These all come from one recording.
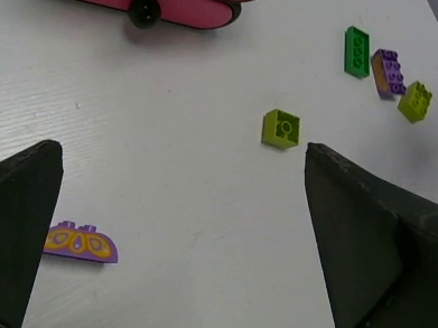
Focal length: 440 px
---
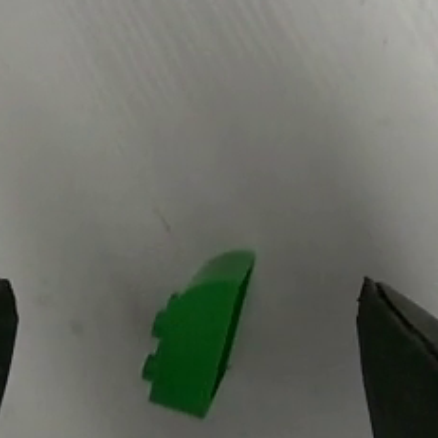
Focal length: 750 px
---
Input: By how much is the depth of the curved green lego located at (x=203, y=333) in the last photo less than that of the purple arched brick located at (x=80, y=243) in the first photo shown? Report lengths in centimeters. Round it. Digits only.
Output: 8
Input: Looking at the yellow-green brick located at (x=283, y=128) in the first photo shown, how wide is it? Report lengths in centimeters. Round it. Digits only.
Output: 4
